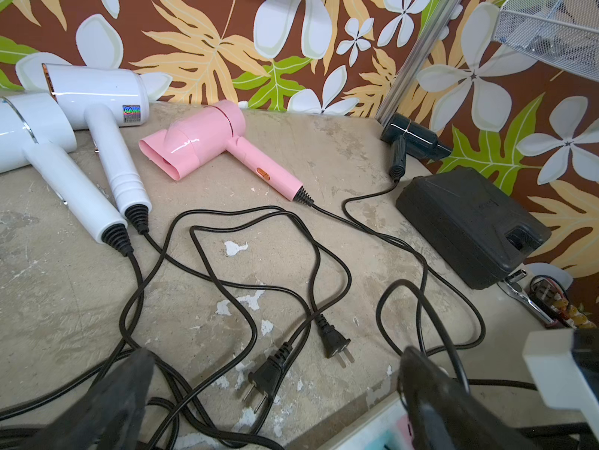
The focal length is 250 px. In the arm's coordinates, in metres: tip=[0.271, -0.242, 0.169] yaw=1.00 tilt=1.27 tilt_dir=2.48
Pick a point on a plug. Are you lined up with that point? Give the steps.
Plug: pixel (264, 380)
Going straight down, the gripper lands at: (222, 428)
Error right in the image ~ 0.031 m
Error up in the image ~ 0.032 m
Image right, in the arm's axes = (cos(yaw), sin(yaw)) = (cos(1.00), sin(1.00)) = (0.540, 0.841)
Image up, in the arm's axes = (-sin(yaw), cos(yaw)) = (-0.841, 0.540)
Move = error right * image right + error up * image up = 0.031 * (0.540, 0.841) + 0.032 * (-0.841, 0.540) = (-0.010, 0.043) m
Target = tip + move = (0.271, -0.242) + (-0.010, 0.043) = (0.261, -0.199) m
Length of the move = sqrt((-0.010)**2 + 0.043**2) = 0.044 m
Lined up (within 0.02 m)? 0.044 >= 0.02, so no
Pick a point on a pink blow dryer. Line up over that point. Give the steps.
Pink blow dryer: pixel (197, 138)
Going straight down, the gripper lands at: (222, 428)
Error right in the image ~ -0.087 m
Error up in the image ~ 0.287 m
Image right, in the arm's axes = (cos(yaw), sin(yaw)) = (cos(1.00), sin(1.00)) = (0.540, 0.841)
Image up, in the arm's axes = (-sin(yaw), cos(yaw)) = (-0.841, 0.540)
Move = error right * image right + error up * image up = -0.087 * (0.540, 0.841) + 0.287 * (-0.841, 0.540) = (-0.288, 0.082) m
Target = tip + move = (0.271, -0.242) + (-0.288, 0.082) = (-0.017, -0.160) m
Length of the move = sqrt((-0.288)**2 + 0.082**2) = 0.299 m
Lined up before the move (within 0.02 m)? 0.299 >= 0.02, so no
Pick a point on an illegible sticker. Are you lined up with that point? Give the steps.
Illegible sticker: pixel (132, 110)
Going straight down, the gripper lands at: (222, 428)
Error right in the image ~ -0.188 m
Error up in the image ~ 0.334 m
Image right, in the arm's axes = (cos(yaw), sin(yaw)) = (cos(1.00), sin(1.00)) = (0.540, 0.841)
Image up, in the arm's axes = (-sin(yaw), cos(yaw)) = (-0.841, 0.540)
Move = error right * image right + error up * image up = -0.188 * (0.540, 0.841) + 0.334 * (-0.841, 0.540) = (-0.382, 0.022) m
Target = tip + move = (0.271, -0.242) + (-0.382, 0.022) = (-0.111, -0.220) m
Length of the move = sqrt((-0.382)**2 + 0.022**2) = 0.383 m
Lined up (within 0.02 m)? 0.383 >= 0.02, so no
